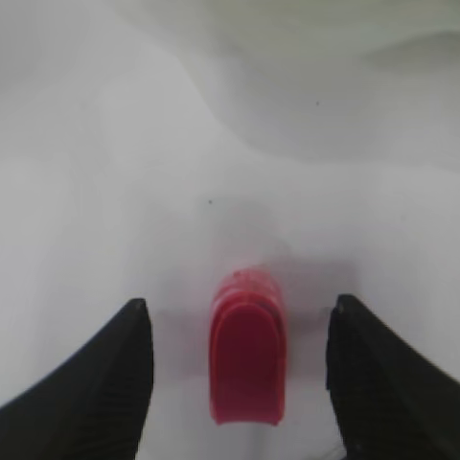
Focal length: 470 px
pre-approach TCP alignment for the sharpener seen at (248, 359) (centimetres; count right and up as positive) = 0.3, -0.7
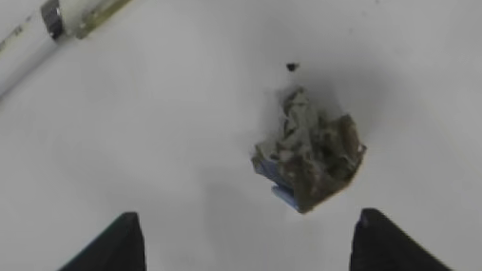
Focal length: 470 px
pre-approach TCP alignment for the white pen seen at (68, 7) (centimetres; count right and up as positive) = -5.2, 4.7
